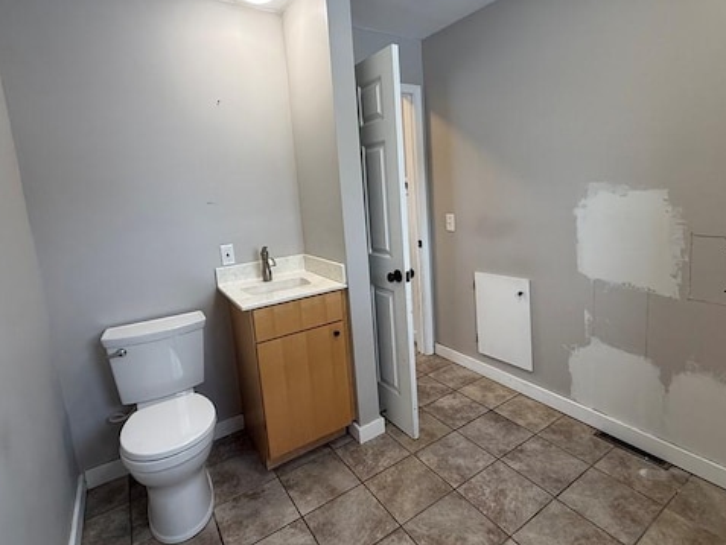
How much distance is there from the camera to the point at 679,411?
1729 millimetres

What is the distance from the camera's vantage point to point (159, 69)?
195cm

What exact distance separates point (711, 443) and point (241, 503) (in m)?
2.09

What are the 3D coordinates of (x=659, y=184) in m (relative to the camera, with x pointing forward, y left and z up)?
(1.60, -1.31, 0.39)

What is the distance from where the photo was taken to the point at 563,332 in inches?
85.1

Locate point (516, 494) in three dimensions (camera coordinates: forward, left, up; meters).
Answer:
(1.75, -0.68, -0.96)

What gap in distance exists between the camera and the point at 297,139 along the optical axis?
89.0 inches

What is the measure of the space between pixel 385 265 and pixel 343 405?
0.78 meters

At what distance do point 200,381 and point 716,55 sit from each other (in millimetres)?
2661

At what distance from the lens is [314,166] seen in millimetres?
2131

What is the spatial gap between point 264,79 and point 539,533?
8.29 ft

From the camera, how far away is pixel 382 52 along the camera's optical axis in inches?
70.6

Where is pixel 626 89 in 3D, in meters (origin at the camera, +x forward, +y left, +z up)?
(1.63, -1.20, 0.84)

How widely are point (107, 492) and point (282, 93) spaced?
2.23 metres

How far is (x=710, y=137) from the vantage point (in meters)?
1.42

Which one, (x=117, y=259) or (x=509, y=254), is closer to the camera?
(x=117, y=259)

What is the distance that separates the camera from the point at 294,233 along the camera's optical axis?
241 centimetres

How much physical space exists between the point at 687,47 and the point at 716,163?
0.48 meters

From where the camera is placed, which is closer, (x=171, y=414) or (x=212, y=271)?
(x=171, y=414)

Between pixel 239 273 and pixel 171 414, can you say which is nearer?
pixel 171 414

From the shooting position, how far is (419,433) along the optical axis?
223 centimetres
